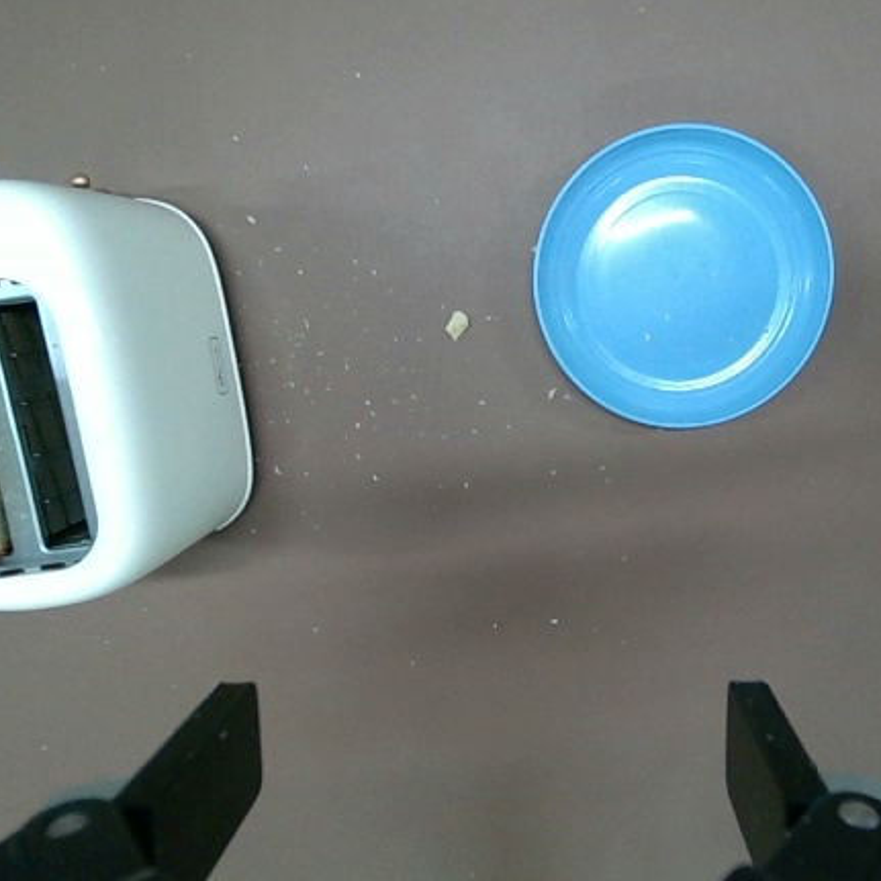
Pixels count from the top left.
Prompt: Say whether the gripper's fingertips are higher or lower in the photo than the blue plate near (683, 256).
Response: Lower.

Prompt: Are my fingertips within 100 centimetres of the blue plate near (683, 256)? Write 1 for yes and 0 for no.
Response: 1

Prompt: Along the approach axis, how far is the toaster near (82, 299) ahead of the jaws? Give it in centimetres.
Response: 24 centimetres.

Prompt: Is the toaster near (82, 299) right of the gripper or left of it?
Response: Left.

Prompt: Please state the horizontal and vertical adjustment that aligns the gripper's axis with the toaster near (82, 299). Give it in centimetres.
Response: Left 22 centimetres / up 9 centimetres.

